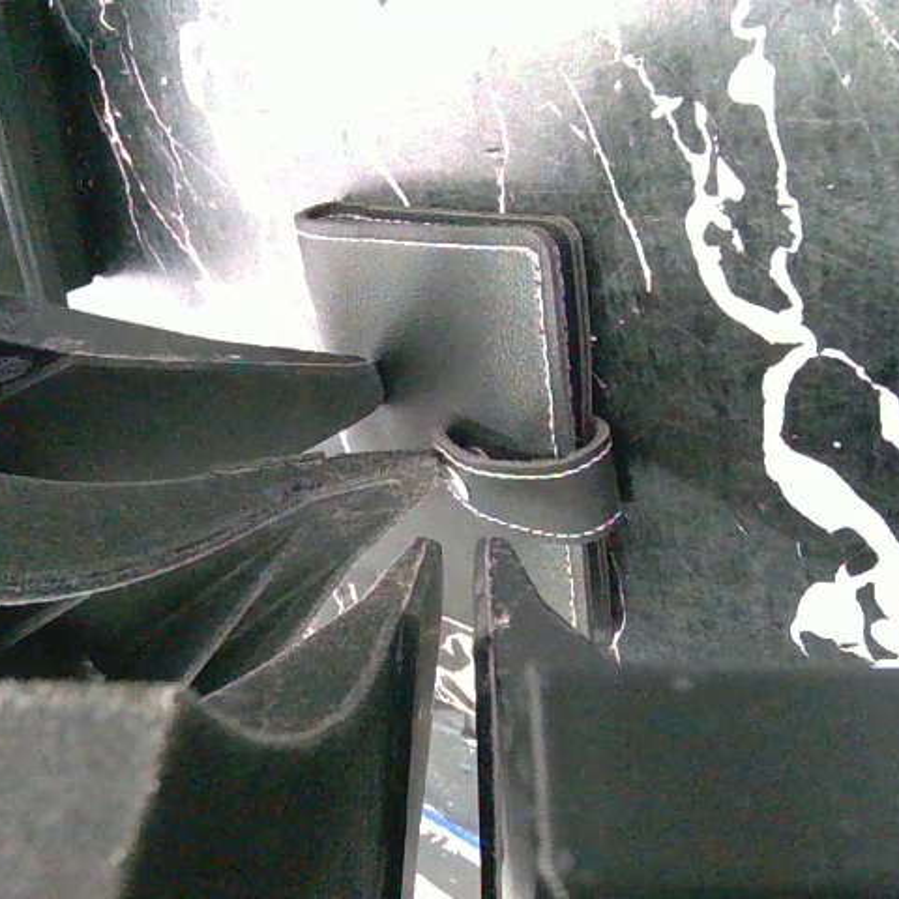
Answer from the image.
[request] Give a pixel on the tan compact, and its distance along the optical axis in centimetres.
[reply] Not visible
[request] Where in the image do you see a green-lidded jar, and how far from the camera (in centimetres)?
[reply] Not in frame
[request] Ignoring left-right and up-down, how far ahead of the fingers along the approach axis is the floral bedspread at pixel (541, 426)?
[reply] No floral bedspread in this image
